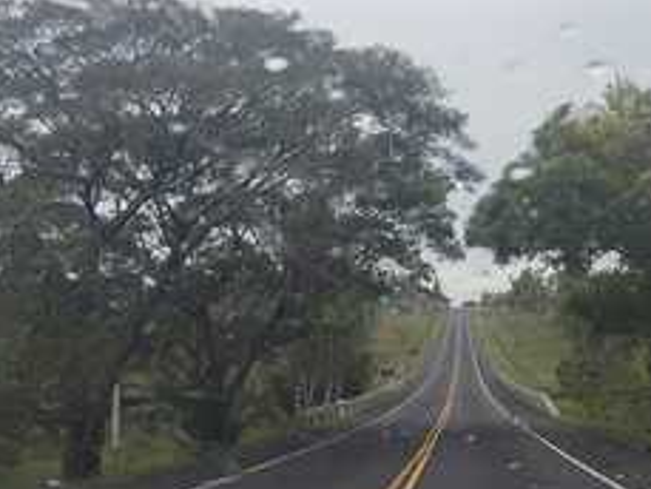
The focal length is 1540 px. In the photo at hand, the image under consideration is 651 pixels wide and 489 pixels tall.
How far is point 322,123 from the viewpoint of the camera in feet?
107

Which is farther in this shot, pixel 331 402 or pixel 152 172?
pixel 331 402

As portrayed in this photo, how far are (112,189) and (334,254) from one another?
961 cm

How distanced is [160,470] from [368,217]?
9766 mm

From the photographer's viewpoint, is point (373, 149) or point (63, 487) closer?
point (63, 487)

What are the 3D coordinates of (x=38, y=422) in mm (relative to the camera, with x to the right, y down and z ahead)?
(-4799, 2996, 26681)

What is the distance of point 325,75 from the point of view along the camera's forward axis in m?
32.7

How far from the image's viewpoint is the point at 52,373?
2597 centimetres

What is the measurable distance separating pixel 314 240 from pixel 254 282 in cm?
237

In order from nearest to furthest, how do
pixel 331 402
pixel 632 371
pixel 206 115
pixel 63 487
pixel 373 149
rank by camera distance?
pixel 63 487 < pixel 206 115 < pixel 373 149 < pixel 632 371 < pixel 331 402

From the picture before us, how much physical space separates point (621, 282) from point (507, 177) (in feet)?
16.5

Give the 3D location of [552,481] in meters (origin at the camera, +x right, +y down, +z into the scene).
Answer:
(3.52, 3.69, 23.72)

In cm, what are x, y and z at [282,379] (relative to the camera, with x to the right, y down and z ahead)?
(-152, 491, 5649)

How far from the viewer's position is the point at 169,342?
1445 inches

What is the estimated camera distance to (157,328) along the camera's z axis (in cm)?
3330

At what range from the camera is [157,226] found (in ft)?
104

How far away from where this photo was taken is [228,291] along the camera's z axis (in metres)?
37.7

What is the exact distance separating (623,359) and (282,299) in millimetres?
13866

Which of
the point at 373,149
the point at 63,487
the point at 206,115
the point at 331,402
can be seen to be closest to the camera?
the point at 63,487

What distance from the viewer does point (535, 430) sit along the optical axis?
46791 mm

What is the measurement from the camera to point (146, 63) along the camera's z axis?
28.4 meters

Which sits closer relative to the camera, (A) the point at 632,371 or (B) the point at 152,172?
(B) the point at 152,172

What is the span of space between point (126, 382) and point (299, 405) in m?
24.1
